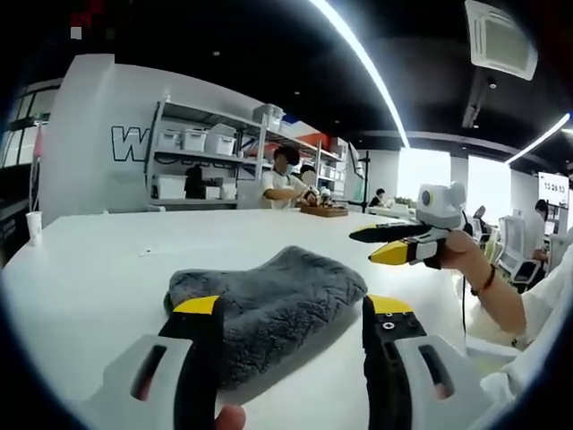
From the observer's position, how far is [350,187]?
18.523 feet

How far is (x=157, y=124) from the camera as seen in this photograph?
1.434 meters

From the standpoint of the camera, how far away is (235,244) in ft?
1.704

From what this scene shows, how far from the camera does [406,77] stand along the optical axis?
197.3cm

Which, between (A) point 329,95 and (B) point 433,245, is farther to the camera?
(A) point 329,95

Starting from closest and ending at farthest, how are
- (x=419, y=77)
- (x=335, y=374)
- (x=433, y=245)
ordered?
(x=335, y=374)
(x=433, y=245)
(x=419, y=77)

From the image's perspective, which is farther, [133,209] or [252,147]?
[252,147]

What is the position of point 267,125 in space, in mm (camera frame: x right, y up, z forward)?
(-338, 1329, 2607)

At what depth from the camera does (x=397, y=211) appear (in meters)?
2.875

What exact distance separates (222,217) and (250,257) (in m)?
0.540

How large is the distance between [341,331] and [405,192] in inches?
231.28

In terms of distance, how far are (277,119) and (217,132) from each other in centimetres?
113.1

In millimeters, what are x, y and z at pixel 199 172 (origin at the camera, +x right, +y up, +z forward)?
(-1194, 556, 2255)

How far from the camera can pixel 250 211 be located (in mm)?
1206

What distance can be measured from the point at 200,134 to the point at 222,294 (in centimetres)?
213.9

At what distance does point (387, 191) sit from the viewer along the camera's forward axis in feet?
17.262

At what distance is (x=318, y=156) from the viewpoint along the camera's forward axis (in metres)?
3.632

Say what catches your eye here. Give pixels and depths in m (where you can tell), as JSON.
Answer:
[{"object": "folded grey towel", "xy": [269, 309], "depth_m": 0.167}, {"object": "white table", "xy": [98, 269]}]
